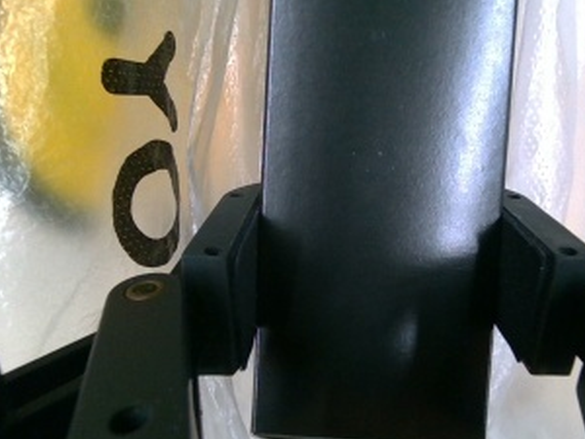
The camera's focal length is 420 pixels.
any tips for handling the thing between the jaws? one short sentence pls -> Grip it evenly on both sides and go gently so the smooth surface doesn't get dented or scuffed.
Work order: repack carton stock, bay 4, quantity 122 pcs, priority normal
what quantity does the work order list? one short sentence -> The work order lists 122 pcs.
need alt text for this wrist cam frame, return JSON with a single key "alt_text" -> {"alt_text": "A dark, glossy rectangular box between two black gripper fingers, with crinkled clear plastic behind it."}
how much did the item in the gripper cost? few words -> Can't tell from the photo.
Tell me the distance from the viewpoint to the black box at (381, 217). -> 8.9cm
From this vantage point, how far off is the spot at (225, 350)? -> 8.2cm
